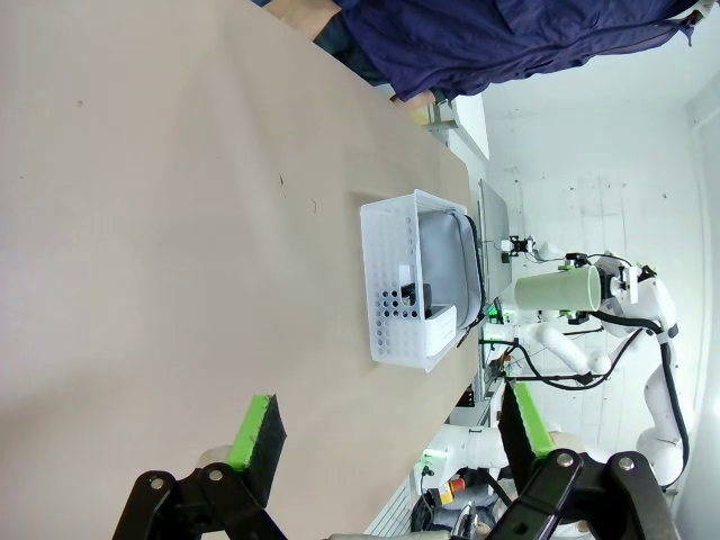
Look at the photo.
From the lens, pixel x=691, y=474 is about 2804 mm away.
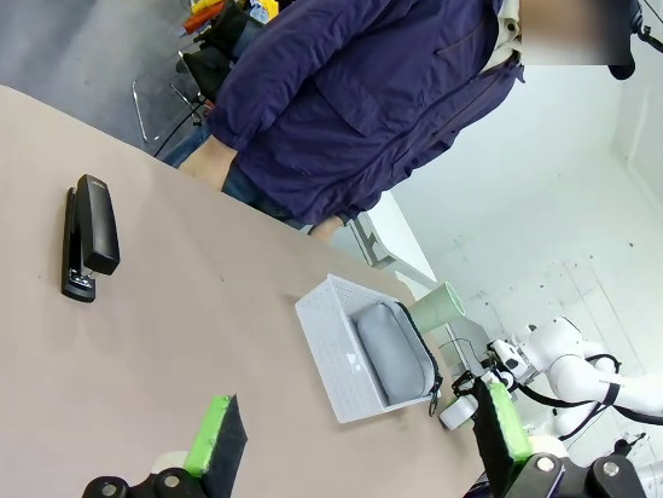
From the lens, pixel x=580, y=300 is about 3205 mm away.
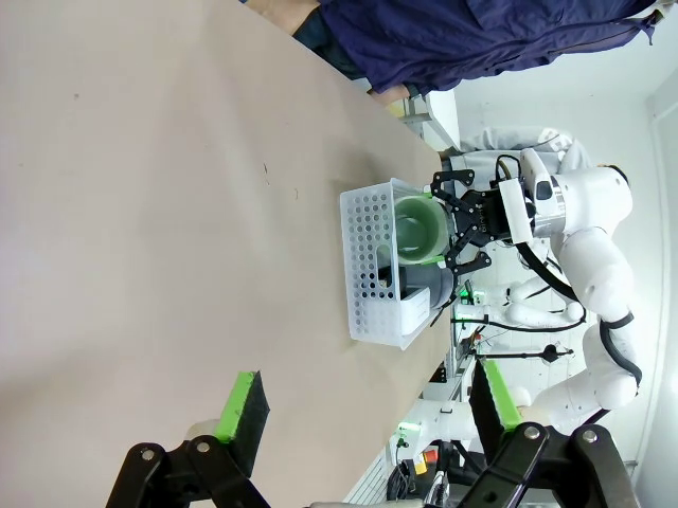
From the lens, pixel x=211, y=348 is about 282 mm away.
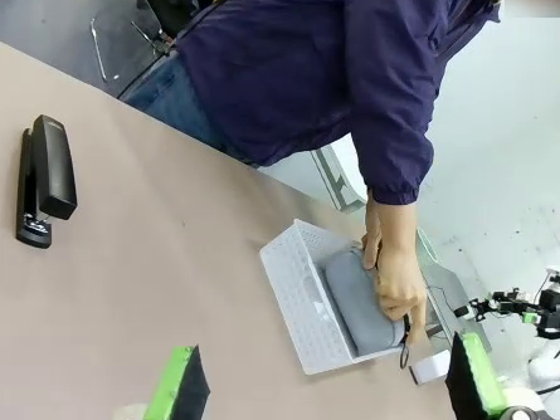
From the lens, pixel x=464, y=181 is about 3663 mm away.
